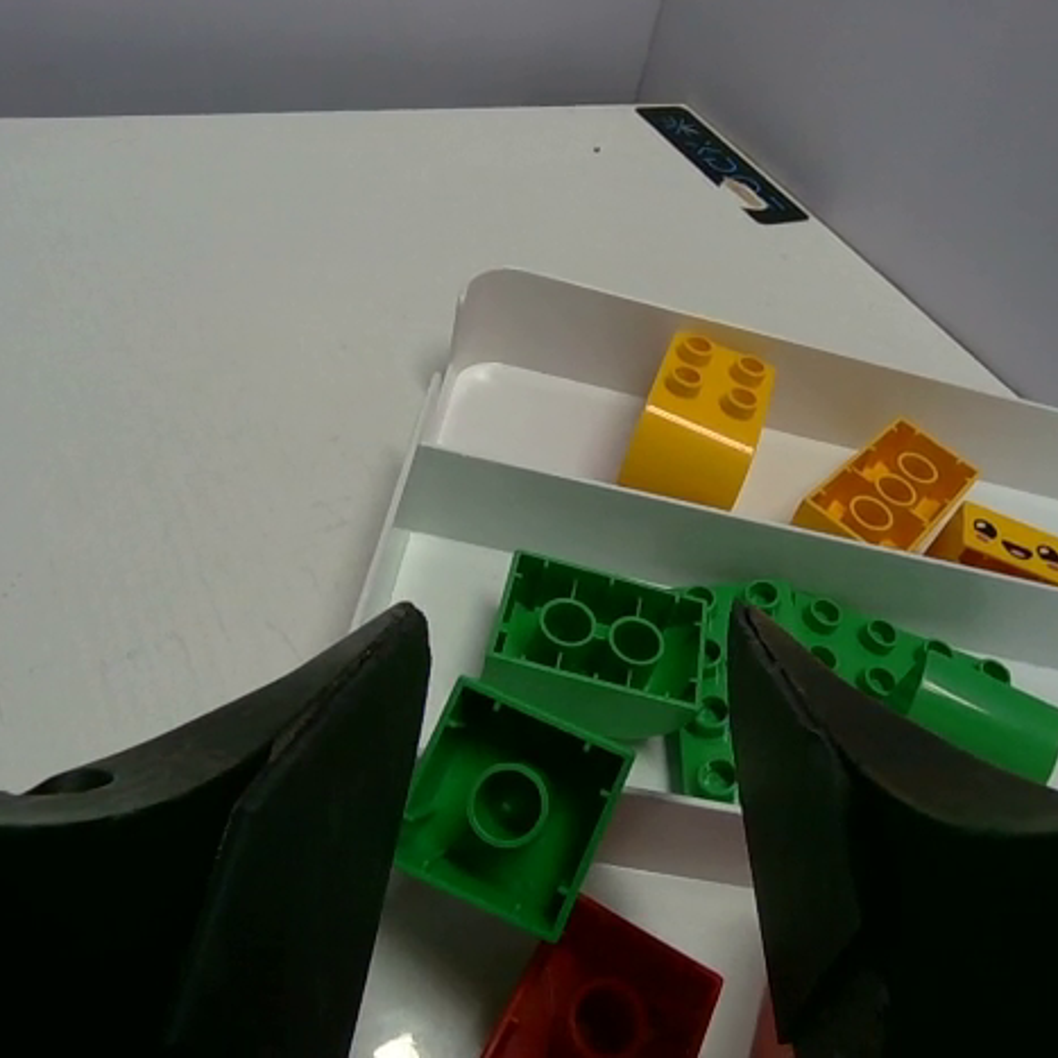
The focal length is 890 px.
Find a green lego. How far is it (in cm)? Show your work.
Position in the image: (513, 787)
Opposite edges: (466, 898), (548, 717)
Size in pixels = √((548 - 466)² + (898 - 717)²) = 199 px
Real size ≈ 3.0 cm
Distance = focal length × real size / size in pixels = 890 × 3.0 / 199 = 13.4 cm
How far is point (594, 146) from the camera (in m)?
0.420
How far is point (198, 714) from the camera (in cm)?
18.9
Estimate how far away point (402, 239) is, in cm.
32.8
